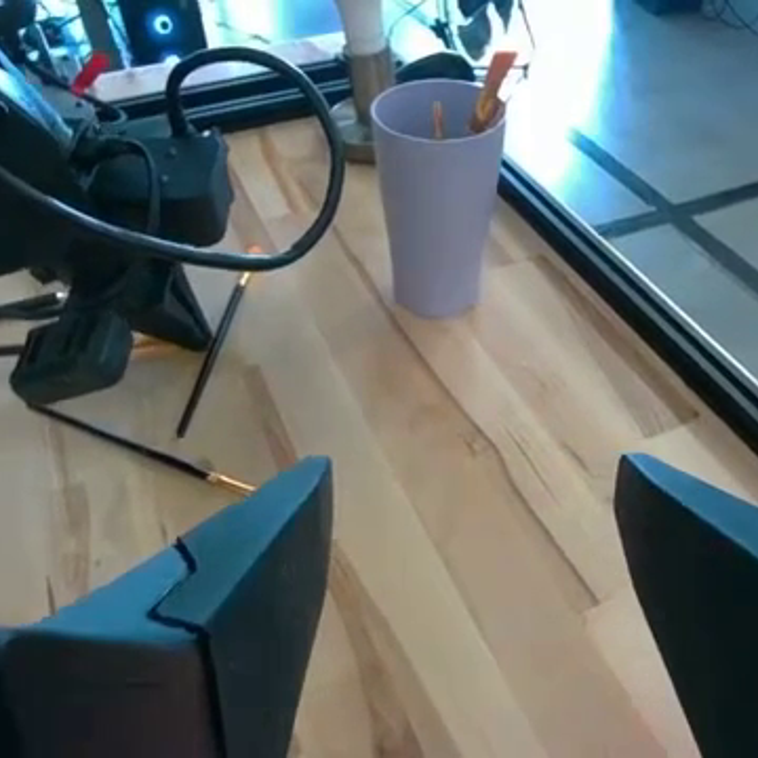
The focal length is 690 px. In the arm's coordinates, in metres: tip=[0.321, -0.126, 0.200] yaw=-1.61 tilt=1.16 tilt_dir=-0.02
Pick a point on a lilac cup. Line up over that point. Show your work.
Lilac cup: at (441, 192)
Going straight down, the gripper lands: below the image
Offset right in the image ≈ -0.008 m
Offset up in the image ≈ 0.275 m
Image right, in the arm's axes = (cos(yaw), sin(yaw)) = (cos(-1.61), sin(-1.61)) = (-0.039, -0.999)
Image up, in the arm's axes = (-sin(yaw), cos(yaw)) = (0.999, -0.039)
Move = offset right × image right + offset up × image up = -0.008 × (-0.039, -0.999) + 0.275 × (0.999, -0.039) = (0.275, -0.003) m
Goal = tip + move = (0.321, -0.126) + (0.275, -0.003) = (0.596, -0.129) m
Length of the move = √(0.275² + (-0.003)²) = 0.275 m
Lined up before the move (within 0.02 m)? 0.275 ≥ 0.02, so no
